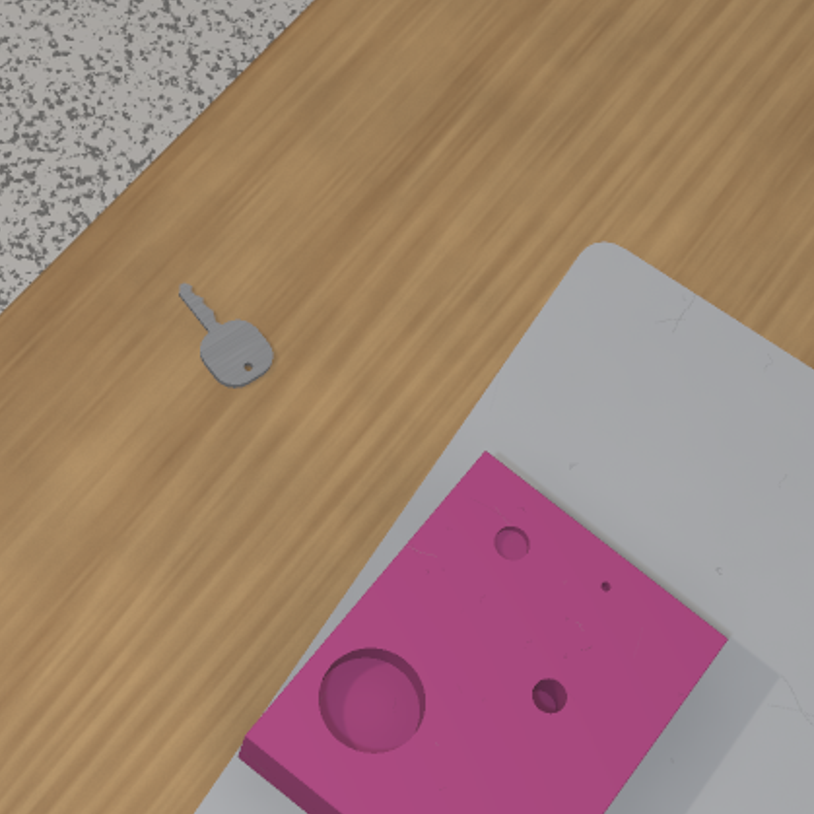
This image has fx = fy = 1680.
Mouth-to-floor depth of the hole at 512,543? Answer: Roughly 0.2 inches
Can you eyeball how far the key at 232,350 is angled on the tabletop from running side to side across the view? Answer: Roughly 52°
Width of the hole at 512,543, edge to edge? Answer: Roughly 0.6 inches
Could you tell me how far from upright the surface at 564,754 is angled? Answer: Roughly 90°
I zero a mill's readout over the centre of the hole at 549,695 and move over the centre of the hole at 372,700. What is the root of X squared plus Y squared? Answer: Roughly 2.7 inches
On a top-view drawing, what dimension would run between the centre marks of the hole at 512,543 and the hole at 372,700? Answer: Roughly 3.4 inches
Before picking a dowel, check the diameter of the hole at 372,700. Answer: Roughly 1.6 inches
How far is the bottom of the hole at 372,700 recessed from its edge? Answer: Roughly 0.5 inches
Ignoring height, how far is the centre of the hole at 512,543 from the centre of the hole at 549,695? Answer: Roughly 2.5 inches
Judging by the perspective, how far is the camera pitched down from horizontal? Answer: Roughly 64°
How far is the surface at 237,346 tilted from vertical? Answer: Roughly 90°
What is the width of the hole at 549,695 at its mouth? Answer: Roughly 0.6 inches
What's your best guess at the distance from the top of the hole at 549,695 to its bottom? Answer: Roughly 0.7 inches
